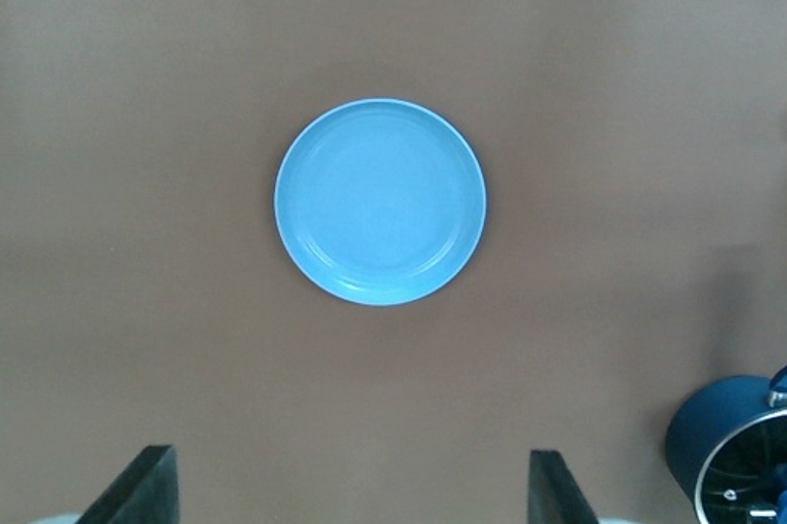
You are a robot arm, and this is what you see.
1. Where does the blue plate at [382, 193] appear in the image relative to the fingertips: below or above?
The blue plate at [382, 193] appears above the fingertips in the image.
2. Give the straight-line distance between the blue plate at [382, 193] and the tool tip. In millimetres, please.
The gap between the jaw tips and the blue plate is about 433 millimeters.
